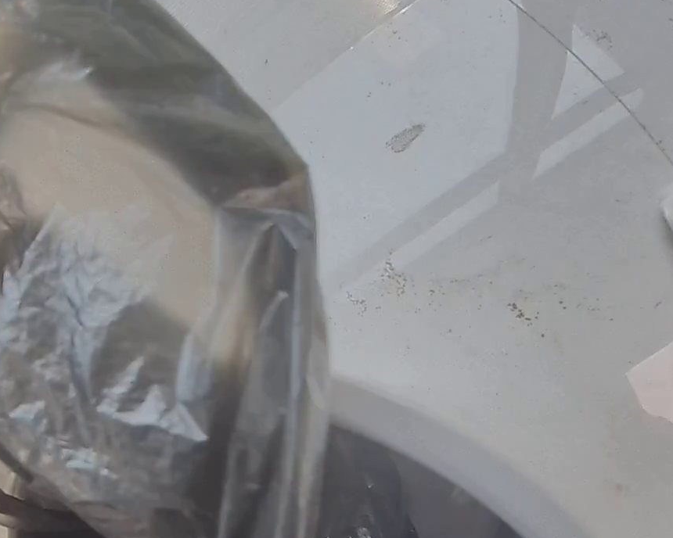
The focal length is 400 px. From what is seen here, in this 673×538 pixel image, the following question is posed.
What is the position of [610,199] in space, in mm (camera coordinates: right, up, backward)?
(204, 60, -287)

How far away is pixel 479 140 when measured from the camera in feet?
1.05

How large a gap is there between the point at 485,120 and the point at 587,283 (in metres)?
0.14

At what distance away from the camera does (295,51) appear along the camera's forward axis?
38.5 cm

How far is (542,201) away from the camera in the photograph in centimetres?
30.1

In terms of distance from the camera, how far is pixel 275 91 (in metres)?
0.38

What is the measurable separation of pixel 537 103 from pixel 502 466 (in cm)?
27.8

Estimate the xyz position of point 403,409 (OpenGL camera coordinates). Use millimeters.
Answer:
(54, -105, -299)

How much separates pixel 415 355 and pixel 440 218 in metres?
0.11

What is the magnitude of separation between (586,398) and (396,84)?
28.6cm

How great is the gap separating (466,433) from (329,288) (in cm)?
15.6

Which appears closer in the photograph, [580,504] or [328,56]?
[580,504]

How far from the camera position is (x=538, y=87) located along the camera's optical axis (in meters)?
0.32

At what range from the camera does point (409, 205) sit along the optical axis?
0.33 metres

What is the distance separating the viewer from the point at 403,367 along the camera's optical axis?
30.6 centimetres

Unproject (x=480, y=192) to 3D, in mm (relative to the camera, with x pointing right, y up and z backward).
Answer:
(110, 60, -314)

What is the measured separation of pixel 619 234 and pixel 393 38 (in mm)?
243

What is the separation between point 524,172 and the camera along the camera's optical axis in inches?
12.11

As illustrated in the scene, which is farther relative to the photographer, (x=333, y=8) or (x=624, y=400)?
(x=333, y=8)

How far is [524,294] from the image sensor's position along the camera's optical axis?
0.960 ft
